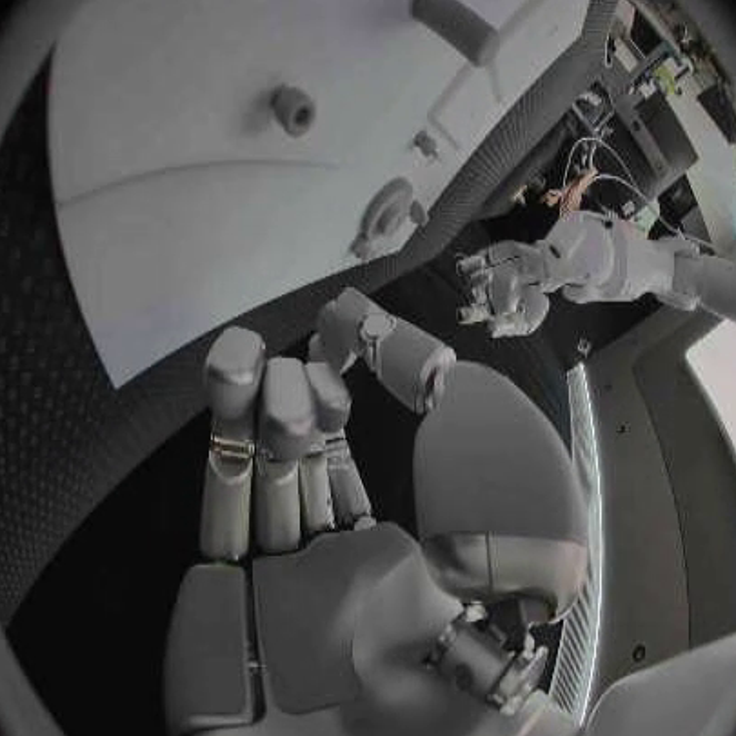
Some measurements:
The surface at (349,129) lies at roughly 11.3 cm from the camera.
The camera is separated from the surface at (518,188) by 122.9 cm.
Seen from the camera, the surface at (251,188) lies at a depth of 10.3 cm.
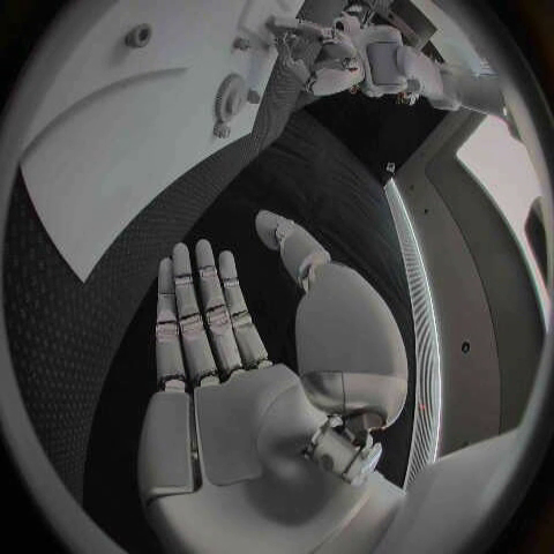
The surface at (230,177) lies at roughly 36.2 cm from the camera.
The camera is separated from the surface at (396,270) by 139.3 cm.
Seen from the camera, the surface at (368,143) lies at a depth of 196.5 cm.
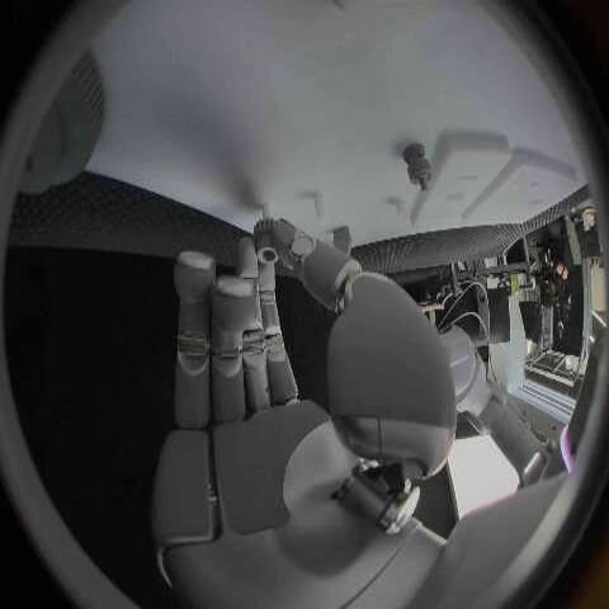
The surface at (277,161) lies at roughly 8.4 cm from the camera.
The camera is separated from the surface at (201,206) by 10.5 cm.
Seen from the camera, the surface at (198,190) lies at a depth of 9.1 cm.
